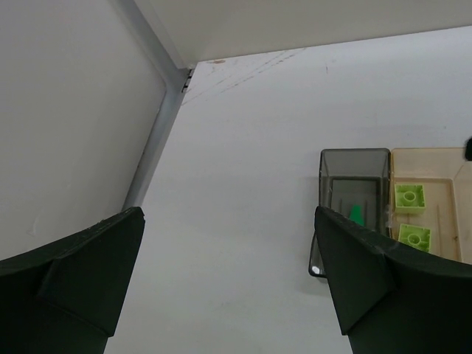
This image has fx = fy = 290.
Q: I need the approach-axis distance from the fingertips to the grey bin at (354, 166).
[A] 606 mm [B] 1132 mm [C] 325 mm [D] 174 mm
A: D
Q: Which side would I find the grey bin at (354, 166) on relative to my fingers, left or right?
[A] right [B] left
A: A
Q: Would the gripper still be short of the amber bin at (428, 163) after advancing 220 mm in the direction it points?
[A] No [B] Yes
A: A
